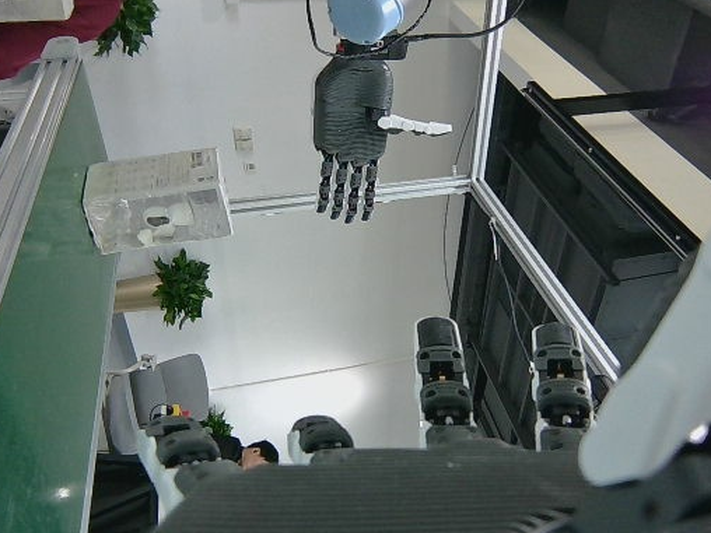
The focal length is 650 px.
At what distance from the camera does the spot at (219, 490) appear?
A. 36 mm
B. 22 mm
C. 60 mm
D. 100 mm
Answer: D.
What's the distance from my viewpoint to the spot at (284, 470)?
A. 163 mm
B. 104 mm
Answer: B.
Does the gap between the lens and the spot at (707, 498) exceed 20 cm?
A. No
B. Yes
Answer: A.
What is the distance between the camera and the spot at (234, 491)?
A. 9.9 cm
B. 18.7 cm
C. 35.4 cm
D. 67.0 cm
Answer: A.
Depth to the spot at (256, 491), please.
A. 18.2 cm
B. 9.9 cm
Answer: B.
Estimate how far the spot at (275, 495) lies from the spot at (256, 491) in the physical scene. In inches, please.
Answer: 0.1 in
